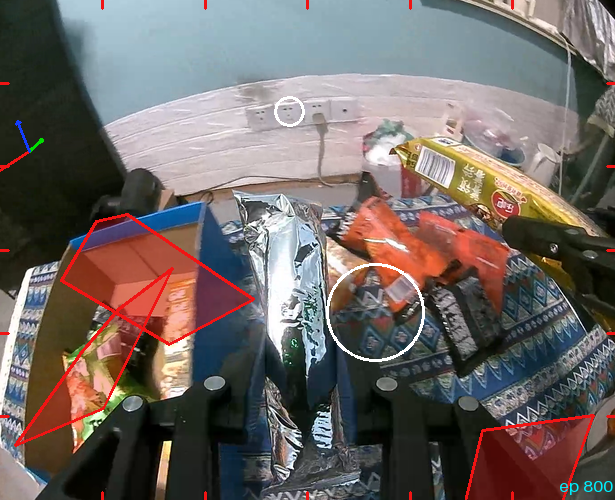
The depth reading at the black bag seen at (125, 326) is 270 millimetres.
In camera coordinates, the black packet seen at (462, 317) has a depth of 274 millimetres.
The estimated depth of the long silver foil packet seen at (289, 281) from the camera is 115 millimetres.
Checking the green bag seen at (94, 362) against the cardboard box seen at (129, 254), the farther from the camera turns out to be the cardboard box.
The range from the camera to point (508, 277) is 330 millimetres.
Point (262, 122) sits 790 millimetres from the camera.
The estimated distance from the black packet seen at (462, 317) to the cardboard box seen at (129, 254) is 416 millimetres.
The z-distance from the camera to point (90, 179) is 647 millimetres.
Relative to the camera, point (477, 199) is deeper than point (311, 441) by 56 millimetres.
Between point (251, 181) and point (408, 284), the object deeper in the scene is point (251, 181).
